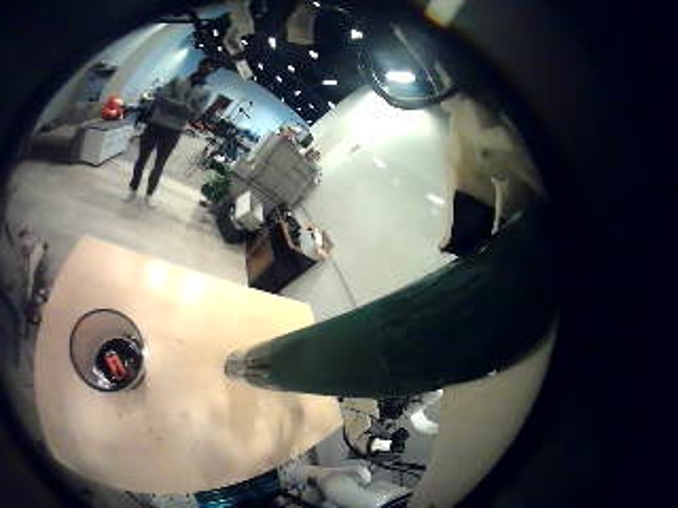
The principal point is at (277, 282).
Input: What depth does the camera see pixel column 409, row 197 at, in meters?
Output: 1.01 metres
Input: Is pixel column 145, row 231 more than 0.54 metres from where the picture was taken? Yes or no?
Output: yes
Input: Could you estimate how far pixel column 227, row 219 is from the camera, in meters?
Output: 1.84 metres
